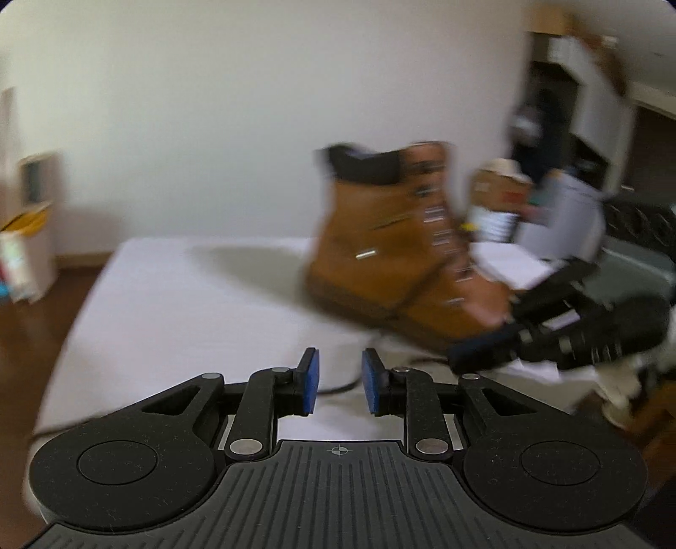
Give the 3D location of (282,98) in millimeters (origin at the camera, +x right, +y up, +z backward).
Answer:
(-268, 866, -1349)

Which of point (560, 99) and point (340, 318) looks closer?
point (340, 318)

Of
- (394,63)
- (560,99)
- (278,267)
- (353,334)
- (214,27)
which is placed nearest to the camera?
(353,334)

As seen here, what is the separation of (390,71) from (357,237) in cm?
160.7

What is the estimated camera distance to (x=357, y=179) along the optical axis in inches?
9.79

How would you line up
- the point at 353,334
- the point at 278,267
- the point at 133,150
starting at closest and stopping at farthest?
the point at 353,334 < the point at 278,267 < the point at 133,150

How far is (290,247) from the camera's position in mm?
451

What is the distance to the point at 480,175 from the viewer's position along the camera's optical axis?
6.038 feet

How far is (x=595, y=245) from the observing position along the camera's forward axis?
250.5cm

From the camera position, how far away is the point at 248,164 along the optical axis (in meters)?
1.469

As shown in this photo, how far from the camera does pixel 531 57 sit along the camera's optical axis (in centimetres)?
155.9

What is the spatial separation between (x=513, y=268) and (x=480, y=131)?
1.729m

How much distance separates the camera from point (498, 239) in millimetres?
1964

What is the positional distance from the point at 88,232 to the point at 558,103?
10.710ft

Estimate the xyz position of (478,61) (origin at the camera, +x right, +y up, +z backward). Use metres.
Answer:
(0.897, 1.382, -1.540)

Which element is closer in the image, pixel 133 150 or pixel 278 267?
pixel 278 267

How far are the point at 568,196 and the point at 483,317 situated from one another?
2567 millimetres

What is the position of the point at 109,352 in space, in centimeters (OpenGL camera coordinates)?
(-20.5, -6.8, -22.5)

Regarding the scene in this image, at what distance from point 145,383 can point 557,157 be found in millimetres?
2643

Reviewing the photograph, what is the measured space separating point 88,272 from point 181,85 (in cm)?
110.6

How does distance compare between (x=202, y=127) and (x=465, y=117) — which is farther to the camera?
(x=465, y=117)

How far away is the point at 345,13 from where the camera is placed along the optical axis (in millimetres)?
1186

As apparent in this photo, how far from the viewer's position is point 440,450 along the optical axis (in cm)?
6.1
